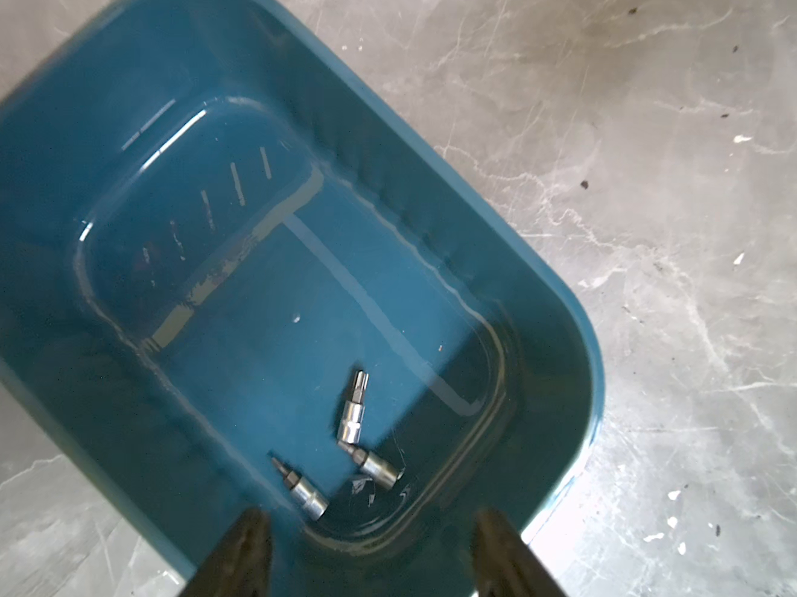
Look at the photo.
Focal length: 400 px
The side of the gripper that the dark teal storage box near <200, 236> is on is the left.
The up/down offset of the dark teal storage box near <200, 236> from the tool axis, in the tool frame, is 2.2 cm up.
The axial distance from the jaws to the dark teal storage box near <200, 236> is 14.2 cm.
